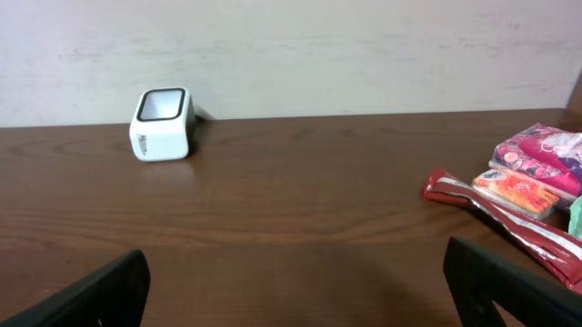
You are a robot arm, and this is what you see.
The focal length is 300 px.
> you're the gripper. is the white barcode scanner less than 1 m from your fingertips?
yes
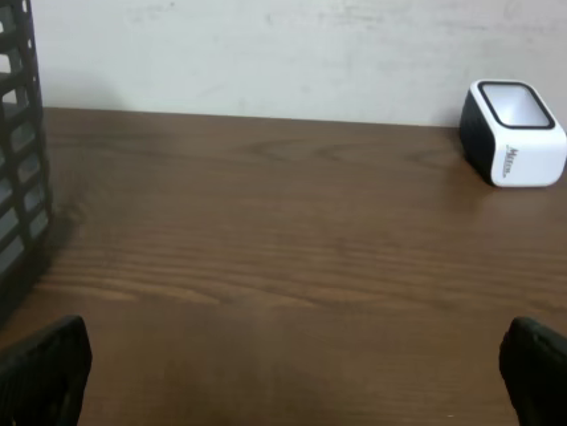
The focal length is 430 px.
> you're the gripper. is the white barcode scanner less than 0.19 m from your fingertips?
no
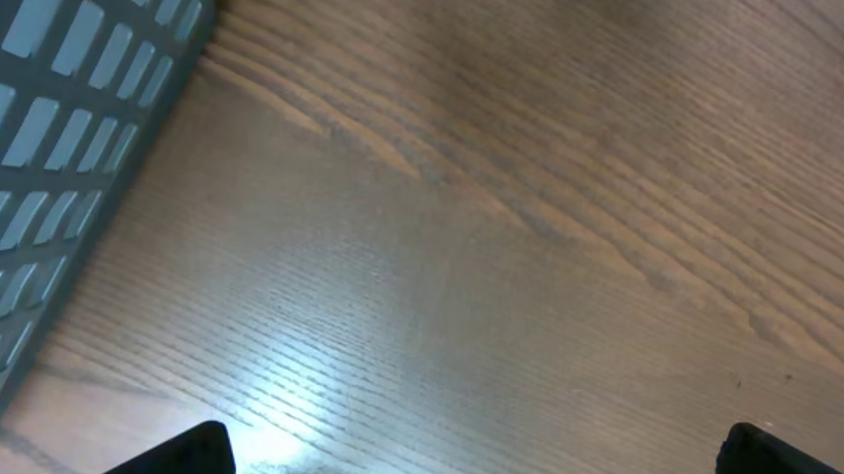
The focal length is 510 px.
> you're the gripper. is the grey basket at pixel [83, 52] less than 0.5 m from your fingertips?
yes
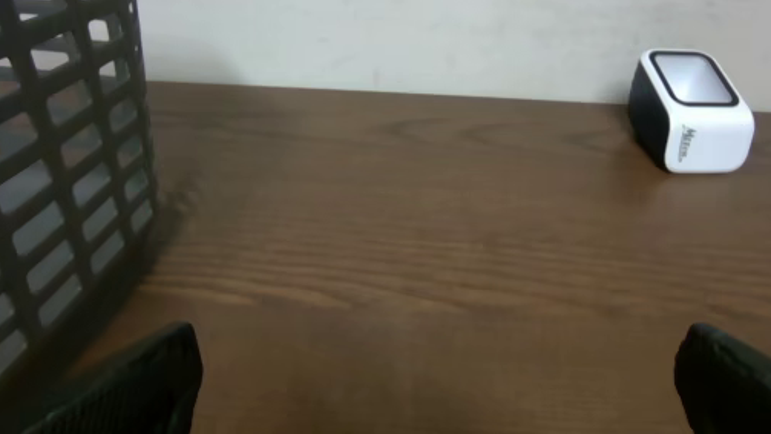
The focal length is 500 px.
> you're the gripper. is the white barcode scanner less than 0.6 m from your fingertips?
yes
